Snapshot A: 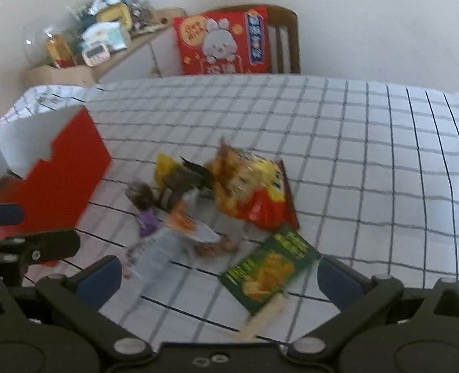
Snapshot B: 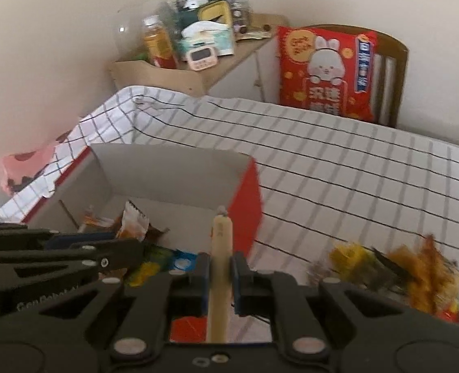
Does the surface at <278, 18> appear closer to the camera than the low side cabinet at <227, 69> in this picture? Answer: No.
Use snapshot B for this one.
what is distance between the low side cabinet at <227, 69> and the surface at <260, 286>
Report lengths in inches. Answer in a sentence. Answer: It comes to 30.5 inches.
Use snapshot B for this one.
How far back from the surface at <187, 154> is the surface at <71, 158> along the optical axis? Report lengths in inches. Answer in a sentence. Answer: The surface at <71, 158> is farther by 7.5 inches.
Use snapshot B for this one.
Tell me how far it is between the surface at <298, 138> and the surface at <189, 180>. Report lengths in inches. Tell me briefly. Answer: Somewhere around 9.1 inches.
